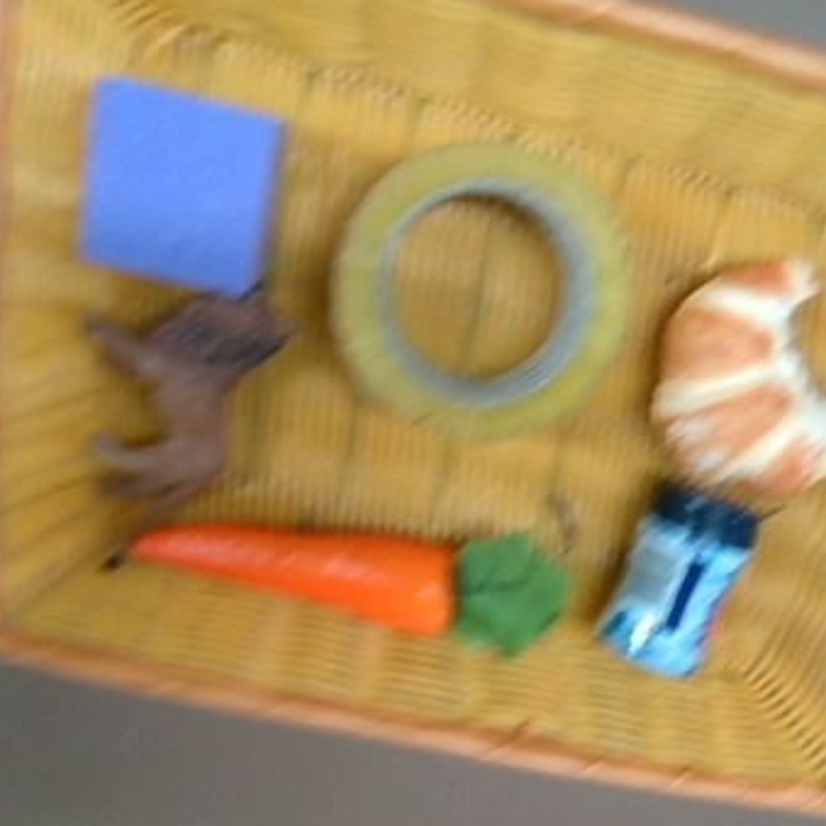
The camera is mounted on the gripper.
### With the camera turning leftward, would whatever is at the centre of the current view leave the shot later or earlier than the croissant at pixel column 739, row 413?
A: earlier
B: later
B: later

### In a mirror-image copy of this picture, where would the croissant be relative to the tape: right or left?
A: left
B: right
A: left

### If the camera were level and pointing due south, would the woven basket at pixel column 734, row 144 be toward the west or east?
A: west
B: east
A: west

